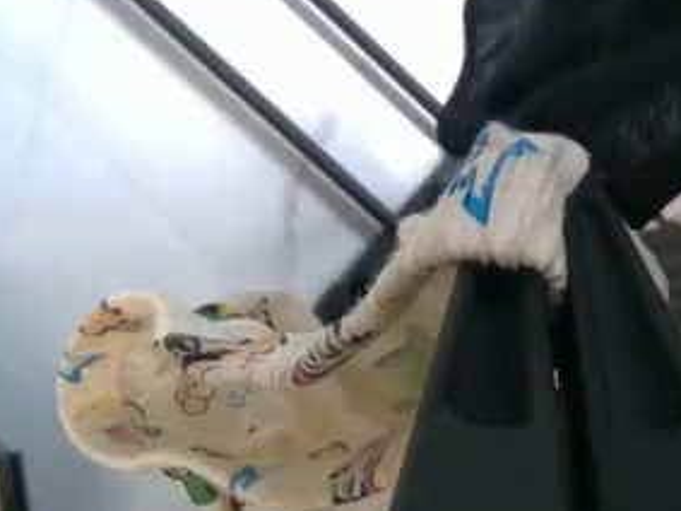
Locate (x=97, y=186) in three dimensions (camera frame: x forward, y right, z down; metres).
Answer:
(0.824, -0.236, -0.070)

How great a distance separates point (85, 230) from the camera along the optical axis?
2.683 ft

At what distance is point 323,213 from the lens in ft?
2.876

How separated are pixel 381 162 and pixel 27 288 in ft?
1.238

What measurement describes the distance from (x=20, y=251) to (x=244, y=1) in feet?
1.135

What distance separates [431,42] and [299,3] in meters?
0.163

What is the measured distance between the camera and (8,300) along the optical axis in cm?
79.6

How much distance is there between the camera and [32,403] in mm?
796

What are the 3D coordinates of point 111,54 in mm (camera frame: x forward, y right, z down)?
(839, -229, -208)

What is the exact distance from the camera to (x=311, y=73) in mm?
885

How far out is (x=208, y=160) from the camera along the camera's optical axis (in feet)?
2.795

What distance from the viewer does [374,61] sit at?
897 mm

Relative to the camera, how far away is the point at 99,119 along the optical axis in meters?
0.830

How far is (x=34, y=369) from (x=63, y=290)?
0.255 ft

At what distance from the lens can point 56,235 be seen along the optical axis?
811mm

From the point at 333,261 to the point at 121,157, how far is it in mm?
241

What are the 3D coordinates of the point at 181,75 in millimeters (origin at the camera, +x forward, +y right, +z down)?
(852, -162, -190)

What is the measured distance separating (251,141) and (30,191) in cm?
21.8
